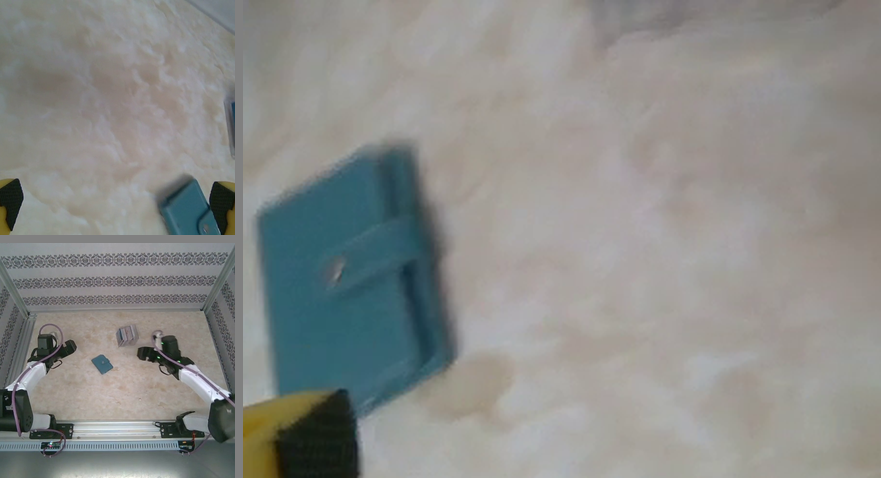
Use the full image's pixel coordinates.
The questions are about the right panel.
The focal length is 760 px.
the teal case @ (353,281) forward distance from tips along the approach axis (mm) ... 181
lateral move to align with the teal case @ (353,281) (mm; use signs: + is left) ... 119
